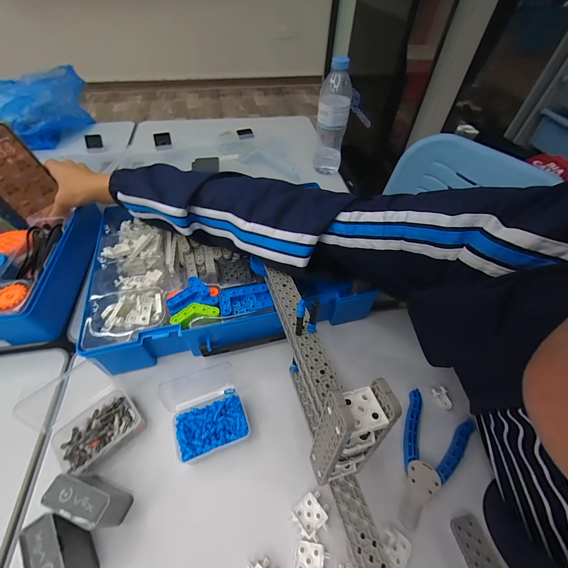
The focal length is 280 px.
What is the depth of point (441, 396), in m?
0.333
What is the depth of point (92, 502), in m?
0.237
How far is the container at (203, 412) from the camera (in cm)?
31.1
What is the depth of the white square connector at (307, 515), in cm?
26.5
